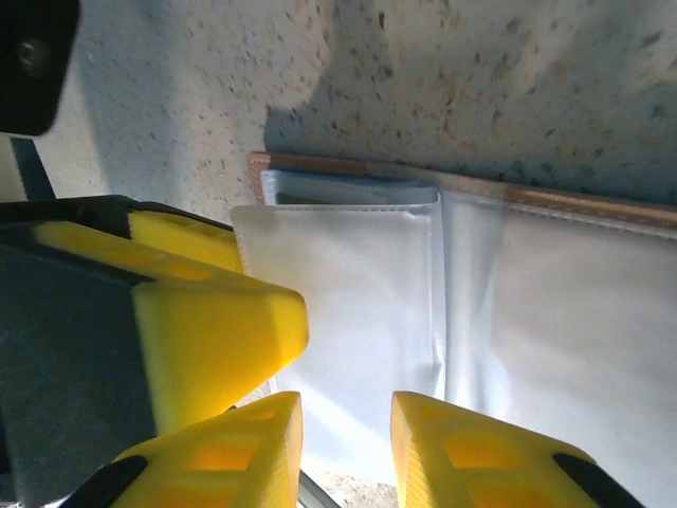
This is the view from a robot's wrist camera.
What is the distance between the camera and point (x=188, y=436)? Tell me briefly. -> About 0.070 metres.
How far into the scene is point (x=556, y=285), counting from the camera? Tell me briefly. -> Somewhere near 0.091 metres.
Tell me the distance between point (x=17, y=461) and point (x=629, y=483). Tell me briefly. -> Approximately 0.132 metres.
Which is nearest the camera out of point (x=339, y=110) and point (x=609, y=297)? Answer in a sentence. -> Point (x=609, y=297) is nearer.
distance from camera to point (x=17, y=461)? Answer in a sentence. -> The camera is 0.085 metres from point (x=17, y=461).
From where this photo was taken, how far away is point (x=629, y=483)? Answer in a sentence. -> The depth is 0.092 metres.
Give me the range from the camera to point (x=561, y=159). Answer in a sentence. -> It's about 0.083 metres away.
